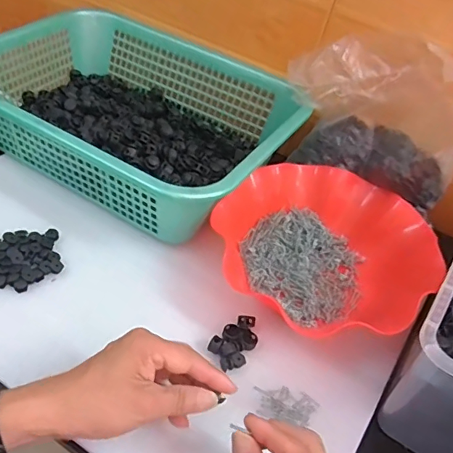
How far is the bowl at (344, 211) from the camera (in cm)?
50.8
